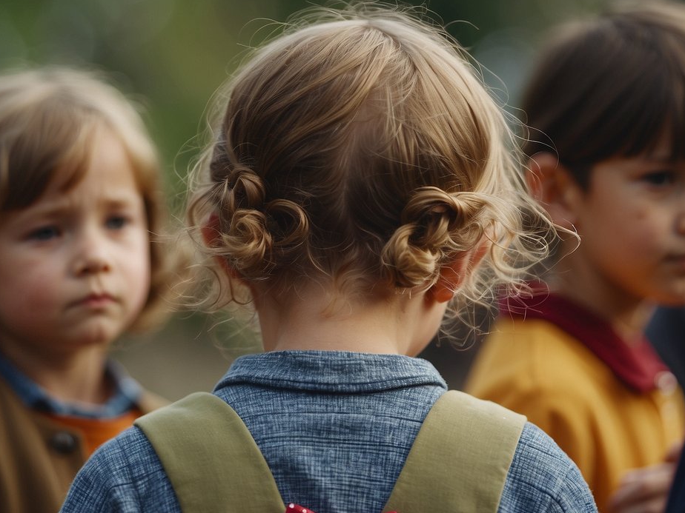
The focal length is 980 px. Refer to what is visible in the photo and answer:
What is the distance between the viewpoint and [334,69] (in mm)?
1740

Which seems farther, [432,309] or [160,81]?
[160,81]

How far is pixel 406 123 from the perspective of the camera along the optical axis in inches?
67.5

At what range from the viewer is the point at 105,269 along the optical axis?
104 inches

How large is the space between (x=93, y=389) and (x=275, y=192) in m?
1.39

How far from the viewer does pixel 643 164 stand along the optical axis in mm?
2733

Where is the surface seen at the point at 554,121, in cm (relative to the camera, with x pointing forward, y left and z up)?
(295, -64, 41)

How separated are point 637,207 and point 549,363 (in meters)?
0.49

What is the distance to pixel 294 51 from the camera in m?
1.81

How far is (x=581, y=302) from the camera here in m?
2.93

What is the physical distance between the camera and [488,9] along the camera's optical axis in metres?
11.3

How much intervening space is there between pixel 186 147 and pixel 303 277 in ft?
3.54

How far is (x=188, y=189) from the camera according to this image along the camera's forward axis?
2085mm

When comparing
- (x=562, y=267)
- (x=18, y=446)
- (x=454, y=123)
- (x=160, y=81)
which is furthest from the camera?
(x=160, y=81)

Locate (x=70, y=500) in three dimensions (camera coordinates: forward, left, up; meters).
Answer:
(1.67, 0.47, -0.42)

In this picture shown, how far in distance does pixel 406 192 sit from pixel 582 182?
1.29m

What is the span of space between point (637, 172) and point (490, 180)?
104 cm

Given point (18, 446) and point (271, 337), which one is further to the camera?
point (18, 446)

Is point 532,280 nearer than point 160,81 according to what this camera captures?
Yes

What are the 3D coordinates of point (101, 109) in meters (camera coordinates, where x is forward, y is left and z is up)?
(2.85, 0.70, 0.43)

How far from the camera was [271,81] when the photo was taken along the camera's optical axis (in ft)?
5.84

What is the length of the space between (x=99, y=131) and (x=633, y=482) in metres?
1.71

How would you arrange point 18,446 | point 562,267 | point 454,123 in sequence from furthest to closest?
point 562,267
point 18,446
point 454,123
